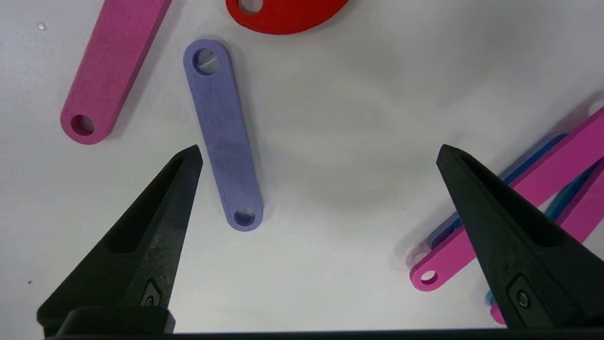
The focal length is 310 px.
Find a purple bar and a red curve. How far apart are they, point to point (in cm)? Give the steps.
Purple bar: pixel (222, 137), depth ≈ 13.1 cm
Red curve: pixel (283, 14), depth ≈ 11.6 cm
Gap across the image ≈ 5.3 cm
Depth gap = 13.1 - 11.6 = 1.5 cm
Straight-line distance = √(gap across the image² + depth gap²) = √(5.3² + 1.5²) = 5.5 cm
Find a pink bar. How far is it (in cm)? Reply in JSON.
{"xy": [113, 66], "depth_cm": 11.7}
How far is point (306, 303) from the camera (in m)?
0.177
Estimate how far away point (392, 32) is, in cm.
12.8
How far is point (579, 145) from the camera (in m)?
0.140
